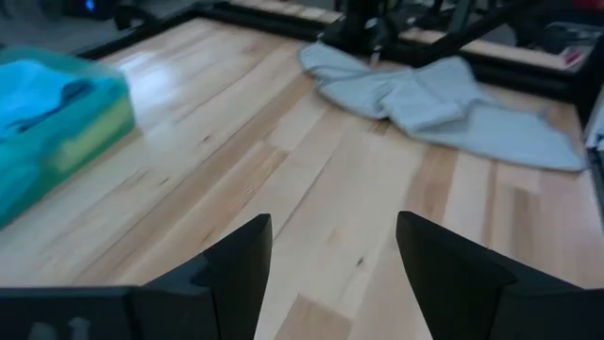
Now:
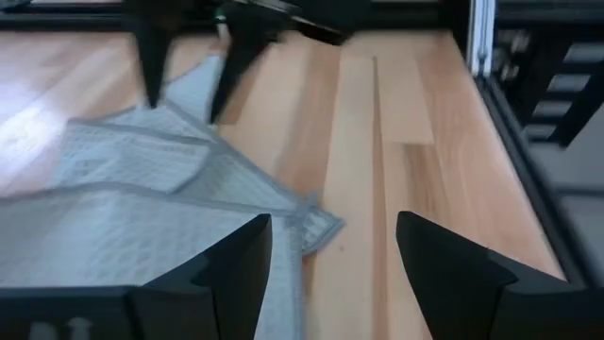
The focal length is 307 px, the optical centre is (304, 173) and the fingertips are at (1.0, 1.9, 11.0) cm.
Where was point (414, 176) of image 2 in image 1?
[518, 215]
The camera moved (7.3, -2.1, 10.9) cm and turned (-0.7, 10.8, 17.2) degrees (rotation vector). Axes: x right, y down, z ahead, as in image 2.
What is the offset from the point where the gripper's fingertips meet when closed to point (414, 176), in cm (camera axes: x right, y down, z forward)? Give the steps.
In image 1: (518, 215)
Lens distortion: small
Corrected for the turn = (518, 215) rotated by (0.7, -10.8, -17.2) degrees = (444, 157)
Disparity in x = 444 - 414 = 30 px
Pixels from centre = 444 - 304 = 140 px
Depth = (focal length * move right - pixels from centre * move ahead) / disparity = (307 * 7.3 - 140 * 10.9) / 30 = (2241.1 - 1526) / 30 = 715.1 / 30 = 23.8 cm
Right of the camera = (x - centre x) * depth / focal length = (414 - 304) * 23.8 / 307 = 8.5 cm
Down from the camera = (y - centre y) * depth / focal length = (176 - 173) * 23.8 / 307 = 0.2 cm
From the fingertips = (right, down, depth) - fingertips = (8.5, 0.2, 23.8) - (1.0, 1.9, 11.0) = (7.5, -1.7, 12.8) cm
Would closing now pinch that exact spot? no
